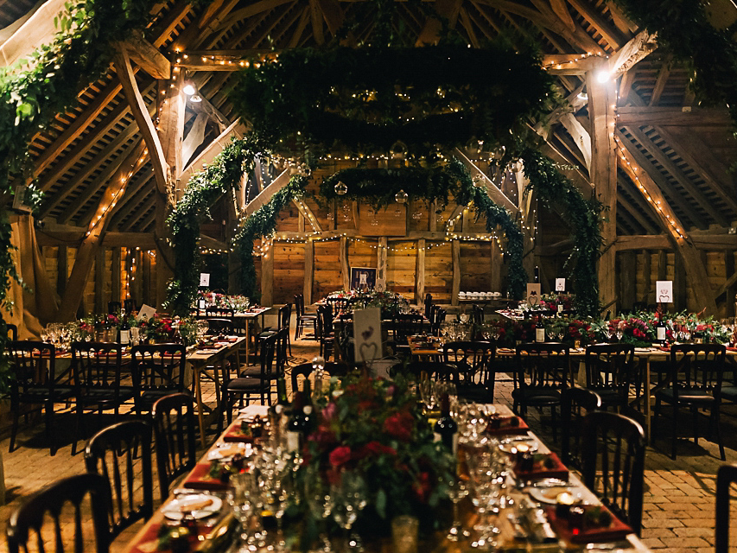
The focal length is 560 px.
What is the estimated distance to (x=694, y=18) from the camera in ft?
12.7

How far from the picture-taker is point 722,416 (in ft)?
21.0

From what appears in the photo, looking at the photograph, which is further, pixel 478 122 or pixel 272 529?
pixel 478 122

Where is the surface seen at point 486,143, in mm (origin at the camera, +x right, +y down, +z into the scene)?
(848, -956, 4038)

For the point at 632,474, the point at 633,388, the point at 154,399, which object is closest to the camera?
the point at 632,474

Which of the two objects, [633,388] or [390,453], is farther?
[633,388]

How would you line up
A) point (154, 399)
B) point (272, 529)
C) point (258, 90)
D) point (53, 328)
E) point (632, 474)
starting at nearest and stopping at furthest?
point (272, 529)
point (632, 474)
point (258, 90)
point (154, 399)
point (53, 328)

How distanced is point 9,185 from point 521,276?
11.5 m

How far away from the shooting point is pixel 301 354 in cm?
1090

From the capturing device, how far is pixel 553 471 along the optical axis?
2528 millimetres

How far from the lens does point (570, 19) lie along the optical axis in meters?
8.92

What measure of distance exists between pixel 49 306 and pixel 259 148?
4766 mm

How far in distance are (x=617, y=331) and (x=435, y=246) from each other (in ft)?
33.6

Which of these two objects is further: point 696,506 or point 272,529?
point 696,506

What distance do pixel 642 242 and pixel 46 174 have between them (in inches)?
406

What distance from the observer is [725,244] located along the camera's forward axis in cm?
956

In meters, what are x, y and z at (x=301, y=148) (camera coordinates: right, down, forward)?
(-0.57, -1.09, 4.82)

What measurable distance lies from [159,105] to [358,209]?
25.6 feet

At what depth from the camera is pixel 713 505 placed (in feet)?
13.1

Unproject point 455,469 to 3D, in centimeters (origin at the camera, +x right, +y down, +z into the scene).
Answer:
(32, 71, 205)

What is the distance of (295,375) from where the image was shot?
14.3 feet

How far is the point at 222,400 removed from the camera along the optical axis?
5.84m

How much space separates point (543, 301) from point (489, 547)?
32.1 feet
